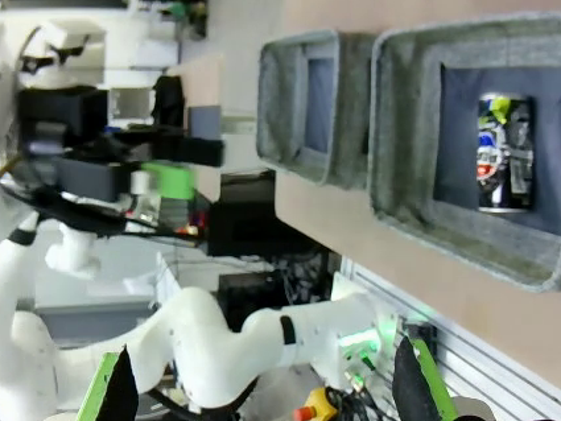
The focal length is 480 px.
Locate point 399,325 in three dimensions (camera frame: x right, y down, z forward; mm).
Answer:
(223, 209, 863)

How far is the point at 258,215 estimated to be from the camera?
6.567 ft

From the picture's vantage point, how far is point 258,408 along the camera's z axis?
3804mm

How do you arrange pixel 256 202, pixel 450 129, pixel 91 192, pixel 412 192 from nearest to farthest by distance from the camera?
pixel 91 192 → pixel 450 129 → pixel 412 192 → pixel 256 202

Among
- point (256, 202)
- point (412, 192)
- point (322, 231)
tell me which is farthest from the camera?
point (256, 202)

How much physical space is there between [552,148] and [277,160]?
0.559 m

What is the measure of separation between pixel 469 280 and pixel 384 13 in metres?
0.380

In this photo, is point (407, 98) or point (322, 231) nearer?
point (407, 98)

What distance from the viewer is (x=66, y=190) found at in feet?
1.150

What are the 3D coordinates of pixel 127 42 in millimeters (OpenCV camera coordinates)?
(-1933, -2197, 5813)

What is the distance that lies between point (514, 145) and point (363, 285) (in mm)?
614

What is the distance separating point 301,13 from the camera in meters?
0.883

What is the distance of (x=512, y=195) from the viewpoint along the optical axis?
41.4 cm

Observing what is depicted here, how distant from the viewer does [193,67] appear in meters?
2.224

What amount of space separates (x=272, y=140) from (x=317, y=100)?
117 mm

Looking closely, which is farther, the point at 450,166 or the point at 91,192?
the point at 450,166

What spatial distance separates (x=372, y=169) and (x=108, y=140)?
0.312 metres

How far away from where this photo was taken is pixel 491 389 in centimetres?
64.1

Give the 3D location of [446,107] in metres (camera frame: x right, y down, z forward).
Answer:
(0.196, -0.120, 0.537)

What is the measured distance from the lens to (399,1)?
61.1 centimetres

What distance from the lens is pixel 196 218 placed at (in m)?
2.270

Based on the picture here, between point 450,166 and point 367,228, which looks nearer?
point 450,166

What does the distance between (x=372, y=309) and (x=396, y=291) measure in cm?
7.7
